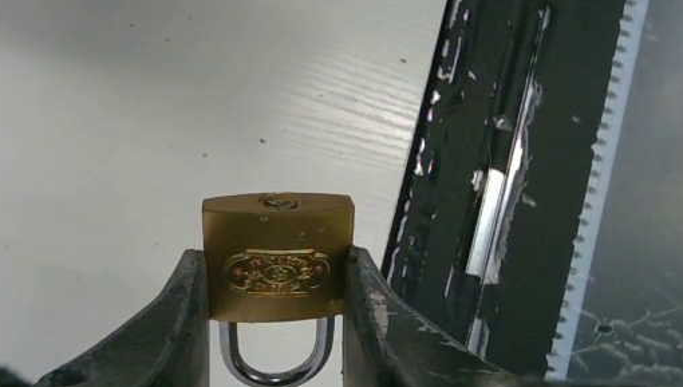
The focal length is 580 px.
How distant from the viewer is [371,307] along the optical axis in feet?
0.338

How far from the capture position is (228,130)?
1.219 ft

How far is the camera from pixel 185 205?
36.6 cm

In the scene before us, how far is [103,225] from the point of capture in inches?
14.14

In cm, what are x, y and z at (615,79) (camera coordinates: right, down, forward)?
(18.1, -7.6, 40.1)

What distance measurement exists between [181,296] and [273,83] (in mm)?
287

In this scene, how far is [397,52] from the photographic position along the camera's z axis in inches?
15.26

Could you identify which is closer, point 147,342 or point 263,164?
point 147,342

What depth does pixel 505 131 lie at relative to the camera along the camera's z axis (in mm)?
391

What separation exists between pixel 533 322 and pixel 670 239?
4.22 inches

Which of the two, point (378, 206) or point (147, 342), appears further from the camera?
point (378, 206)

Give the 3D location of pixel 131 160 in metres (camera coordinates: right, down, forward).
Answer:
(-0.136, -0.022, 0.363)

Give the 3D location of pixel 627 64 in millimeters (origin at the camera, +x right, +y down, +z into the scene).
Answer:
(190, -86, 403)

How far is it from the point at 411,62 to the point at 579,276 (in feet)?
0.581

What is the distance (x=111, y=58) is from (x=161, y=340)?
12.82 inches

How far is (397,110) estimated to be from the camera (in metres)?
0.386

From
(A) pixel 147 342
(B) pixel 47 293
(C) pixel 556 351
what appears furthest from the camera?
(C) pixel 556 351

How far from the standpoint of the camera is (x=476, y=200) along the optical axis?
387 millimetres

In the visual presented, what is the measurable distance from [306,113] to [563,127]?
170 mm

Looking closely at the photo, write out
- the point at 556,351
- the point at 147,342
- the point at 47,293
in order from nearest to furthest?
the point at 147,342 → the point at 47,293 → the point at 556,351

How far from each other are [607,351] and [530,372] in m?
0.052

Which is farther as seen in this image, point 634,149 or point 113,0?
point 634,149

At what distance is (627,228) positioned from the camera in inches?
15.62
